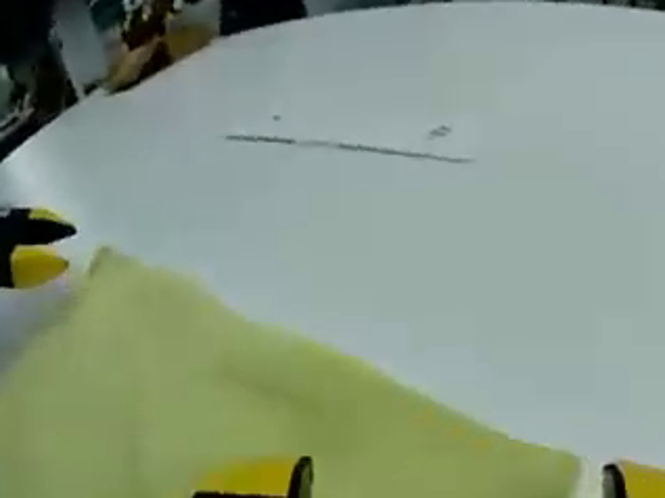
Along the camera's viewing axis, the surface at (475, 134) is thirty centimetres out.
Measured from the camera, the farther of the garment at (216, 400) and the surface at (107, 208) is the surface at (107, 208).
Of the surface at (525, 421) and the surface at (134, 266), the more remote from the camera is the surface at (134, 266).
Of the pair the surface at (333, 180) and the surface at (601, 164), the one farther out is the surface at (333, 180).
